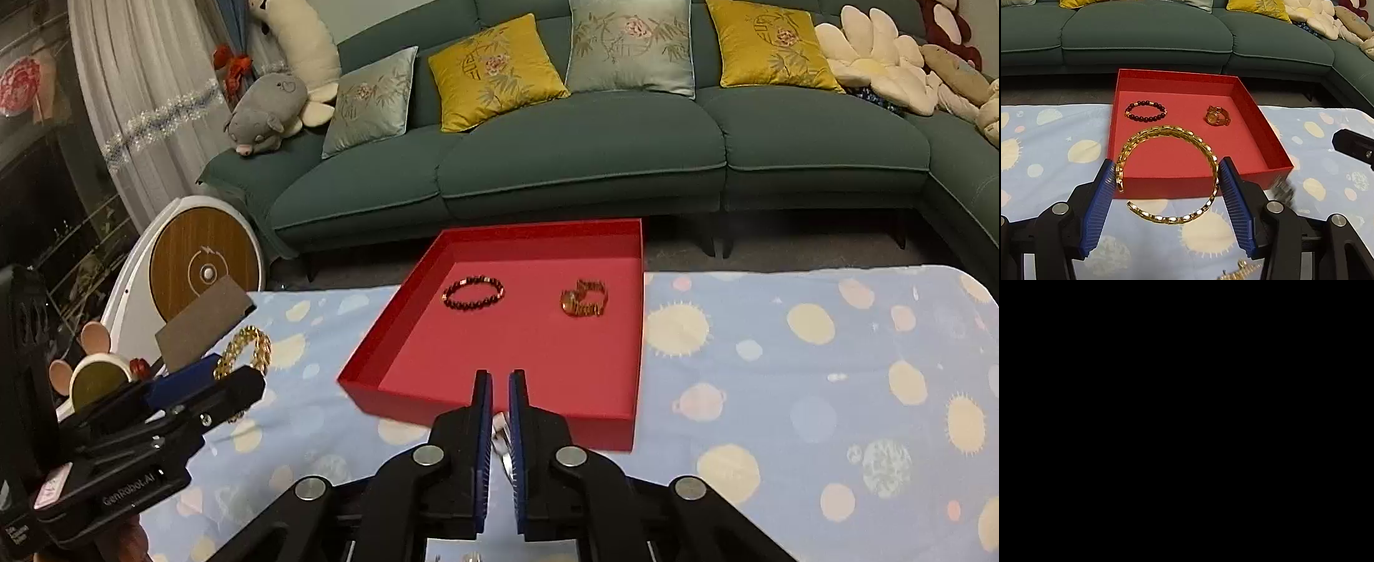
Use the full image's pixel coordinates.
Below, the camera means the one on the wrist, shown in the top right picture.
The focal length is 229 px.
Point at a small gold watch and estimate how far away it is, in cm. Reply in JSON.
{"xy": [1218, 115], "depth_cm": 39.0}
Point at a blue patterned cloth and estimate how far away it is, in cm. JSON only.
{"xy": [1021, 162], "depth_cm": 27.2}
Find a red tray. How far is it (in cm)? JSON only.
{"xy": [1197, 184], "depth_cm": 25.3}
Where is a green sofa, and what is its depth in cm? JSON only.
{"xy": [1131, 36], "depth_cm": 82.9}
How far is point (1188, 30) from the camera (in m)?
0.888
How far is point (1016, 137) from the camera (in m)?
0.305
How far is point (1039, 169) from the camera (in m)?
0.269
